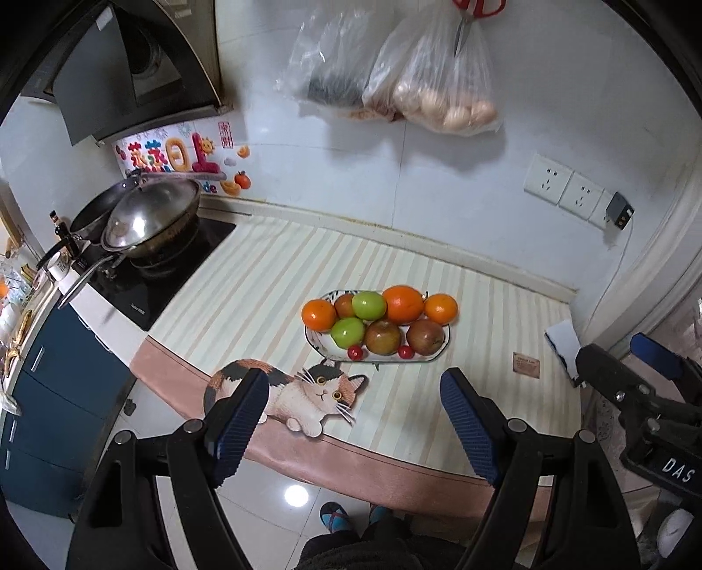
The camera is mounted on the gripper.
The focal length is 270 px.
the point at (388, 121) distance from lens = 391 mm
estimated depth of the point at (413, 394) = 450 mm
more distant: the point at (274, 518) or the point at (249, 89) = The point at (274, 518)
viewer distance to the point at (315, 196) = 663 mm
farther object (the point at (256, 480) | the point at (498, 437)) = The point at (256, 480)
d(the point at (249, 89), the point at (498, 437)) = 718 mm
